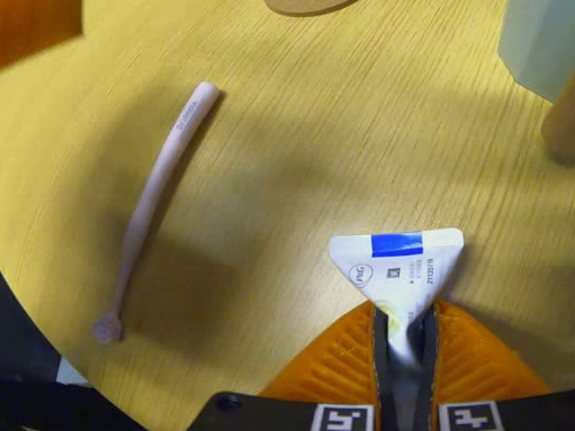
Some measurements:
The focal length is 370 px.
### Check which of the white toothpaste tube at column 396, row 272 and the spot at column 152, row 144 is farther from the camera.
the spot at column 152, row 144

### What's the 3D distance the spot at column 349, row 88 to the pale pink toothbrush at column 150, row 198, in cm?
13.0cm

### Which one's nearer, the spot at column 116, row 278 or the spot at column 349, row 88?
the spot at column 349, row 88

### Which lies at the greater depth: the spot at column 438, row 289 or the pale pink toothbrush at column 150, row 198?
the pale pink toothbrush at column 150, row 198

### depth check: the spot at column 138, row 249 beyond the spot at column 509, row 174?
yep

